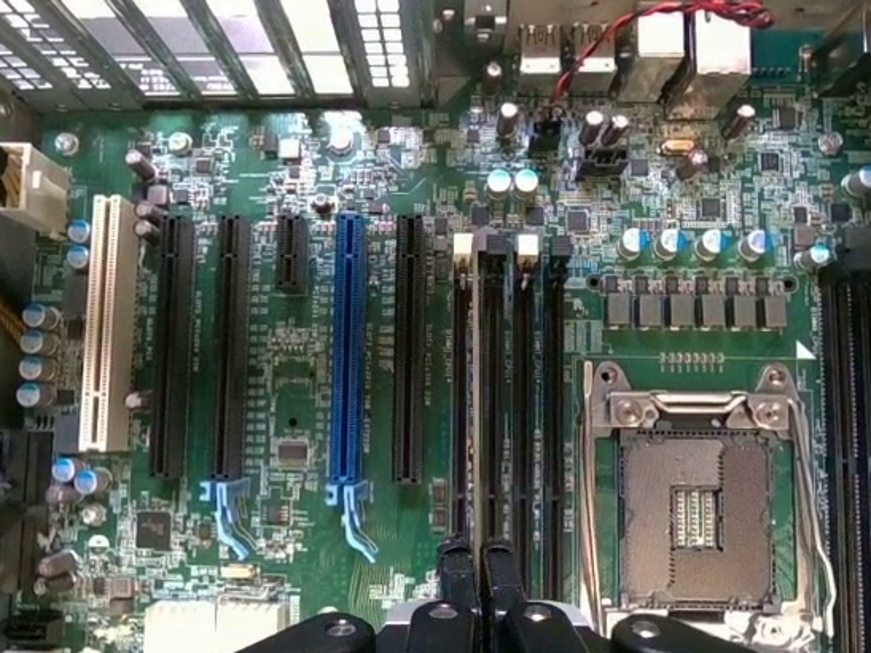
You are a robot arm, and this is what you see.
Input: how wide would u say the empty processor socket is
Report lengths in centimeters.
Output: 4.7 centimetres
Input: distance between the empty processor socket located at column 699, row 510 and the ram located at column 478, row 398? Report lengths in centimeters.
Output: 8.1 centimetres
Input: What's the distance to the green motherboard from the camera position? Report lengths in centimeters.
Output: 21.4 centimetres
